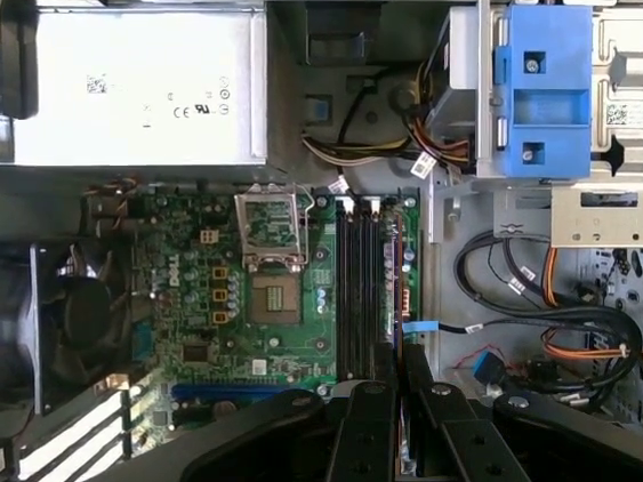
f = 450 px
The longest measurement of the power supply is around 0.115 m.
The Euclidean distance from the blue drive bracket at pixel (546, 93) to the power supply at pixel (137, 88) measures 0.202 m.
For the power supply, the width is 0.075 m.
